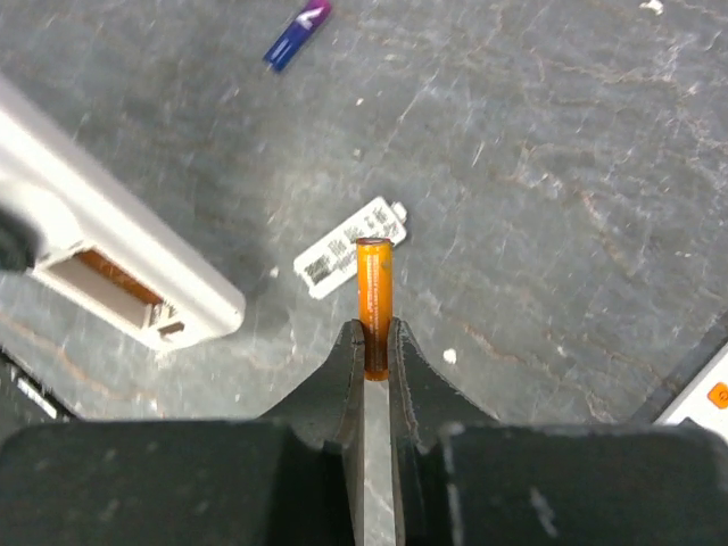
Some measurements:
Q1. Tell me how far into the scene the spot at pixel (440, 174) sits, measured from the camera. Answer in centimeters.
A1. About 24.7 centimeters

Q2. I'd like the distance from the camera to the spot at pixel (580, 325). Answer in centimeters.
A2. About 24.1 centimeters

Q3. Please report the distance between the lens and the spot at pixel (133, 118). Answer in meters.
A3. About 0.260 meters

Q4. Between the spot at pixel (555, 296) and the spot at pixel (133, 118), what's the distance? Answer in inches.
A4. About 9.3 inches

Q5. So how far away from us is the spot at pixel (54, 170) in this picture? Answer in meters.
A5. About 0.145 meters

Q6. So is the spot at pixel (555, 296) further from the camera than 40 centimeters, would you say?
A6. No

